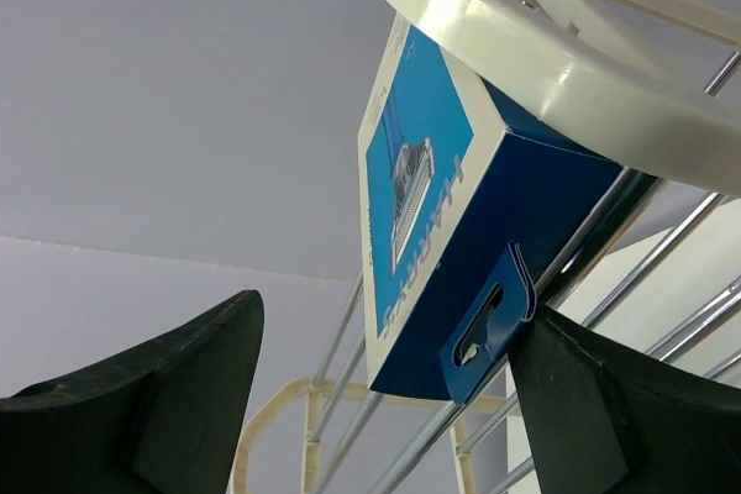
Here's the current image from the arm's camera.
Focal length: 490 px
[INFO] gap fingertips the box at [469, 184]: 0.05 metres
